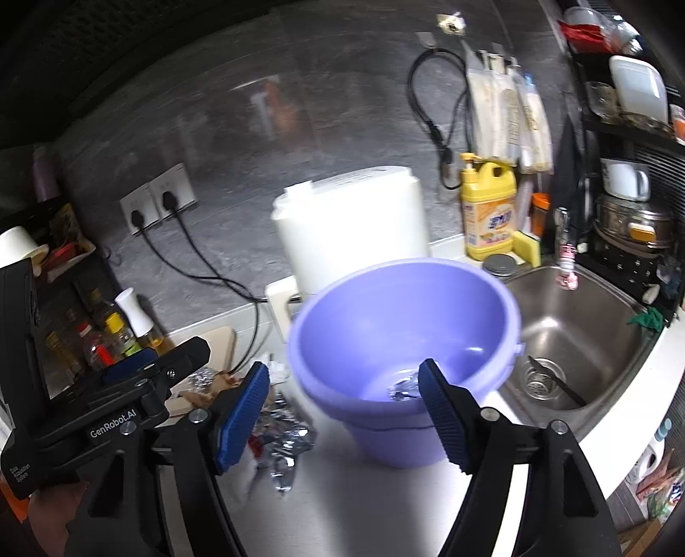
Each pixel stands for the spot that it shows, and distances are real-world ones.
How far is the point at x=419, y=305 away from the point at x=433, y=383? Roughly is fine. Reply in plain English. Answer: Roughly 208 millimetres in a straight line.
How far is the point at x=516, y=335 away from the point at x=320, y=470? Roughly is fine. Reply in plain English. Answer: Roughly 257 millimetres in a straight line.
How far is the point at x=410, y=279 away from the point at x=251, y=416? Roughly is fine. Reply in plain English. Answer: Roughly 236 millimetres in a straight line.
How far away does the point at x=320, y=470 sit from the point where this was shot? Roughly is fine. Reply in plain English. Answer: It's 262 millimetres away.
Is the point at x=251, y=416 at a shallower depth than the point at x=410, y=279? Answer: yes
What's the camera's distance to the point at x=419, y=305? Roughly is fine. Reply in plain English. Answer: It's 299 millimetres away.
